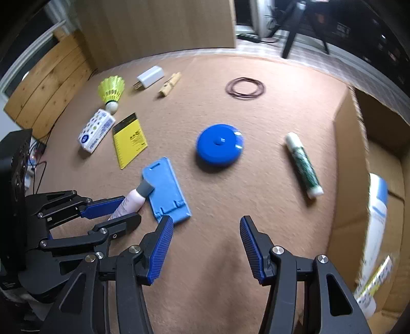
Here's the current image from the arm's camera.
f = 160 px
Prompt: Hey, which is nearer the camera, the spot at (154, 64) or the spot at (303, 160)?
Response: spot at (303, 160)

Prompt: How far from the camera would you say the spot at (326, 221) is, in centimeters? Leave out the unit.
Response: 12.1

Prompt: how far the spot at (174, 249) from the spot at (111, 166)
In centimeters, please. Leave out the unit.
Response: 15.3

